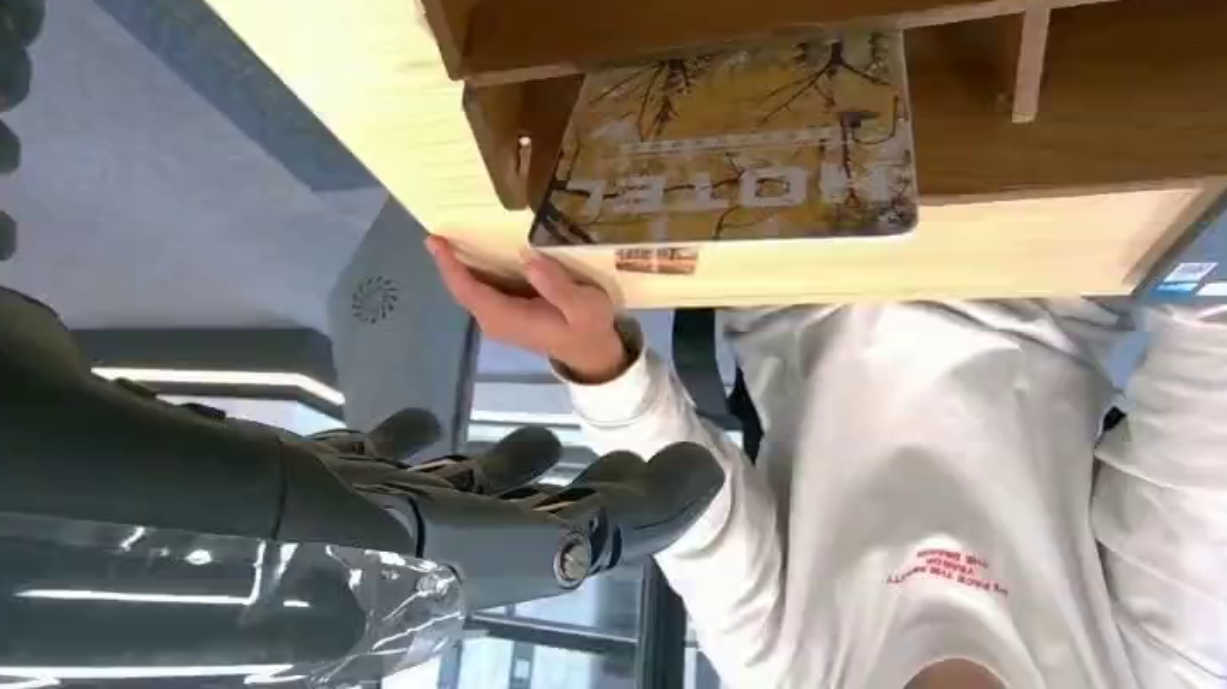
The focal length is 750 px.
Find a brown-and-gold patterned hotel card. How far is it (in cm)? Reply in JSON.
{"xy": [732, 141], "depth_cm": 11.5}
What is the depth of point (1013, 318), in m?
0.755
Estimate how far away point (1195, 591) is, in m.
0.672
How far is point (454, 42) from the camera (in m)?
0.147
